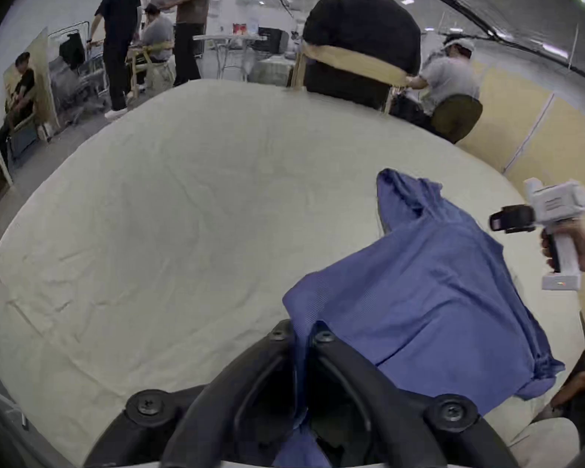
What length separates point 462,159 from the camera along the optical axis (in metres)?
0.71

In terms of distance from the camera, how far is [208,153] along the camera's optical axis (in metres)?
0.35

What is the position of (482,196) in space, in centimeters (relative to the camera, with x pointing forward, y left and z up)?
(49.7, -62.4, 12.0)

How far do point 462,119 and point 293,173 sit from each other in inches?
60.26

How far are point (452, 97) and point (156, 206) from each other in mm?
1624

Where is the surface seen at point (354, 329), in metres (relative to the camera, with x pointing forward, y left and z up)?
(0.193, -0.061, -0.097)

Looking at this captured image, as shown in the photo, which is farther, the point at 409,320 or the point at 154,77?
the point at 154,77

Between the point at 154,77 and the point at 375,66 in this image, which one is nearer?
the point at 375,66

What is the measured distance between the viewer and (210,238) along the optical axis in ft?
0.78

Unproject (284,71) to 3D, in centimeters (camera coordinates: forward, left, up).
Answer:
(138.9, 8.2, 132.7)

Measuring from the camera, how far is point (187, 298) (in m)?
0.19

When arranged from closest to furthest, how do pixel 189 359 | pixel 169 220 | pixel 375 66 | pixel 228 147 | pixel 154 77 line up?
1. pixel 189 359
2. pixel 169 220
3. pixel 228 147
4. pixel 375 66
5. pixel 154 77

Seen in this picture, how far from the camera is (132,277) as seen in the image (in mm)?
188

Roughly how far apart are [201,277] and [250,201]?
0.12 metres

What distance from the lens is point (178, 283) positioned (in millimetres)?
197

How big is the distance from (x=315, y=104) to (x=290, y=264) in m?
0.66

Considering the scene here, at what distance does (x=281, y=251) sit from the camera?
24.4cm

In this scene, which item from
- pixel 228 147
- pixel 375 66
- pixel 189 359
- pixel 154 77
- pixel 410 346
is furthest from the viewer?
pixel 154 77

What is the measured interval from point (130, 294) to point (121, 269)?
0.04 metres

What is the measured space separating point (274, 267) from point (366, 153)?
0.37 m

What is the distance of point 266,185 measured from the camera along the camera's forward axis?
0.31 m

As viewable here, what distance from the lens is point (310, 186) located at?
0.33 m
